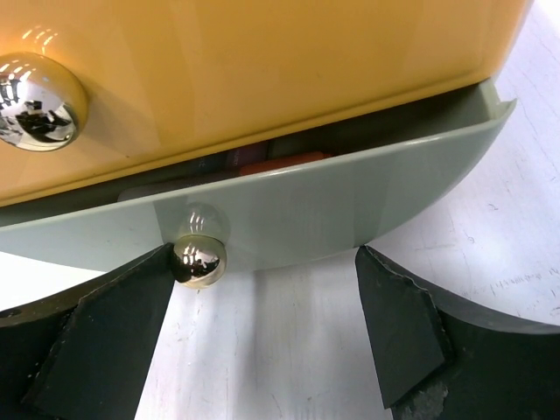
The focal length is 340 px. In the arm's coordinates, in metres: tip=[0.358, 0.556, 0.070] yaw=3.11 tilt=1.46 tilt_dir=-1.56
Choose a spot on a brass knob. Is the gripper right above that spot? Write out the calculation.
Brass knob: pixel (44, 100)
Going straight down, the gripper lands at: (265, 253)
Error right in the picture: about -0.018 m
Error up in the picture: about -0.001 m
Picture right, in the arm's axes = (cos(yaw), sin(yaw)) = (cos(3.11), sin(3.11)) = (-1.000, 0.032)
Picture up, in the arm's axes = (-sin(yaw), cos(yaw)) = (-0.032, -1.000)
Move = error right * picture right + error up * picture up = -0.018 * (-1.000, 0.032) + (-0.001) * (-0.032, -1.000) = (0.018, 0.000) m
Goal = tip + move = (0.358, 0.556) + (0.018, 0.000) = (0.376, 0.556) m
Length of the move = sqrt(0.018^2 + 0.000^2) = 0.018 m
Lined up (within 0.02 m)? 0.018 < 0.02, so yes
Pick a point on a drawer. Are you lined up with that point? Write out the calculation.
Drawer: pixel (403, 155)
Going straight down, the gripper lands at: (265, 253)
Error right in the picture: about 0.059 m
Error up in the picture: about -0.003 m
Picture right, in the arm's axes = (cos(yaw), sin(yaw)) = (cos(3.11), sin(3.11)) = (-1.000, 0.032)
Picture up, in the arm's axes = (-sin(yaw), cos(yaw)) = (-0.032, -1.000)
Move = error right * picture right + error up * picture up = 0.059 * (-1.000, 0.032) + (-0.003) * (-0.032, -1.000) = (-0.059, 0.005) m
Goal = tip + move = (0.358, 0.556) + (-0.059, 0.005) = (0.299, 0.561) m
Length of the move = sqrt((-0.059)^2 + 0.005^2) = 0.059 m
Lined up (within 0.02 m)? 0.059 >= 0.02, so no
